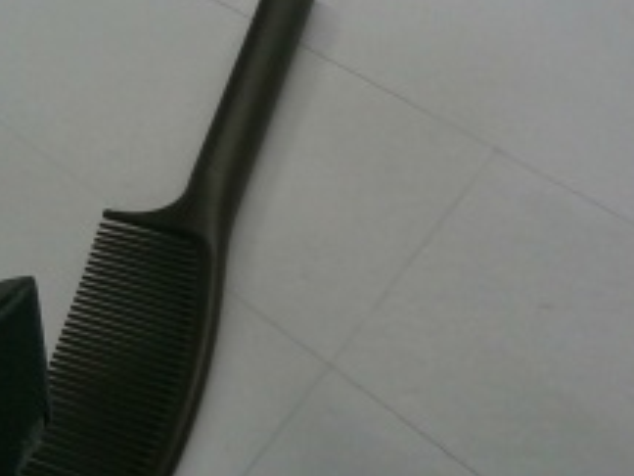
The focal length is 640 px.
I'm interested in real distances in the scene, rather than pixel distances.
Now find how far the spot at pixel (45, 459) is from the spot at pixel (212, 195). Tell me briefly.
It's about 95 mm.
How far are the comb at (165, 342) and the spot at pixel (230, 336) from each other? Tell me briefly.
The distance is about 20 mm.
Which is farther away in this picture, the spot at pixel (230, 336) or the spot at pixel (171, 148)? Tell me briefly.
The spot at pixel (171, 148) is the more distant one.
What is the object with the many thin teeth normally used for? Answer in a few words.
Combing or styling hair.
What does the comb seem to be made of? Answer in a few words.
Dark plastic, it seems.
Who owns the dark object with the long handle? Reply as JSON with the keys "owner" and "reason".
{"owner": null, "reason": "The photo doesn't show who owns it."}
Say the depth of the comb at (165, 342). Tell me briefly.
Its depth is about 194 mm.
